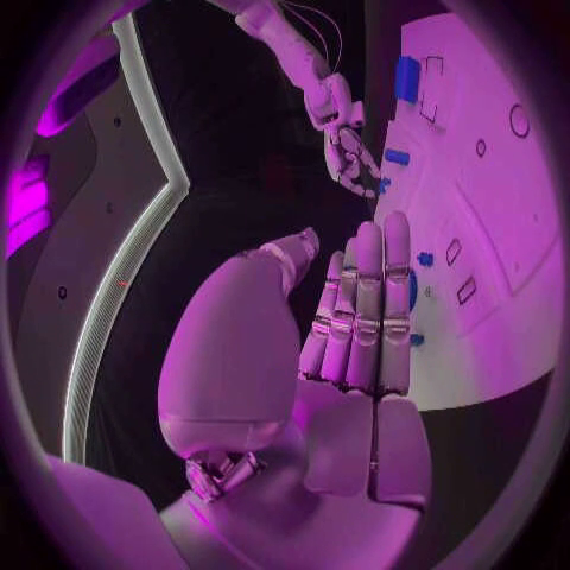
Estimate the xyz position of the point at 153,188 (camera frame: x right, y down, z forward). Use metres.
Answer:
(-1.378, -0.797, 1.185)

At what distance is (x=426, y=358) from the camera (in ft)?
0.548

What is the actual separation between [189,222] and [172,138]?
0.988 meters

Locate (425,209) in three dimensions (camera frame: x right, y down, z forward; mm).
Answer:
(191, -87, 173)

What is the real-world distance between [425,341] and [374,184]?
367 millimetres

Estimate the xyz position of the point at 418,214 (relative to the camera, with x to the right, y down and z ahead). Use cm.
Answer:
(19.6, -8.9, 19.5)

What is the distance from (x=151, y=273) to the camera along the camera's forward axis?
3.513ft

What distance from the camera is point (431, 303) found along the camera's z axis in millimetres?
168

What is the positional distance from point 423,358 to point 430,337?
0.029 meters

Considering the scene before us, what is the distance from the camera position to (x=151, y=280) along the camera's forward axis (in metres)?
1.040

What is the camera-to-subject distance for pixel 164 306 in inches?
37.28

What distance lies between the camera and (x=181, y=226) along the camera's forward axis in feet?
4.085

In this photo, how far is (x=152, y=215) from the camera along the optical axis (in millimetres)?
1172

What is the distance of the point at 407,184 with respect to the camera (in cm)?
21.6

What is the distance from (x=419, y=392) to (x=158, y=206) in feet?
6.489

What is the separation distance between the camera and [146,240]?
1.115 m
